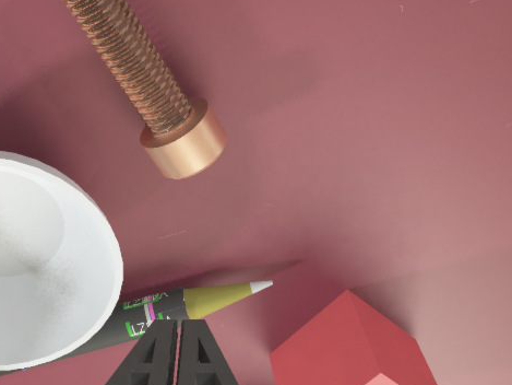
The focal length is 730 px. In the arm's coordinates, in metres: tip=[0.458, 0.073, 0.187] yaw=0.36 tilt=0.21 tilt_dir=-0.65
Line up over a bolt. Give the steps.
Bolt: pixel (138, 67)
Going straight down, the gripper lands at: (159, 109)
Error right in the image ≈ -0.007 m
Error up in the image ≈ 0.018 m
Image right, in the arm's axes = (cos(yaw), sin(yaw)) = (cos(0.36), sin(0.36)) = (0.936, 0.352)
Image up, in the arm's axes = (-sin(yaw), cos(yaw)) = (-0.352, 0.936)
Move = error right · image right + error up · image up = -0.007 · (0.936, 0.352) + 0.018 · (-0.352, 0.936) = (-0.013, 0.014) m
New position = tip + move = (0.458, 0.073) + (-0.013, 0.014) = (0.445, 0.087) m
Length of the move = √((-0.013)² + 0.014²) = 0.019 m
Lined up before the move (within 0.02 m)? 0.019 < 0.02, so yes
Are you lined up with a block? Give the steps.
Block: pixel (357, 381)
Going straight down, the gripper lands at: (159, 109)
Error right in the image ≈ 0.081 m
Error up in the image ≈ -0.123 m
Image right, in the arm's axes = (cos(yaw), sin(yaw)) = (cos(0.36), sin(0.36)) = (0.936, 0.352)
Image up, in the arm's axes = (-sin(yaw), cos(yaw)) = (-0.352, 0.936)
Move = error right · image right + error up · image up = 0.081 · (0.936, 0.352) + (-0.123) · (-0.352, 0.936) = (0.119, -0.087) m
New position = tip + move = (0.458, 0.073) + (0.119, -0.087) = (0.577, -0.014) m
Length of the move = √(0.119² + (-0.087)²) = 0.147 m
Lined up (within 0.02 m)? 0.147 ≥ 0.02, so no
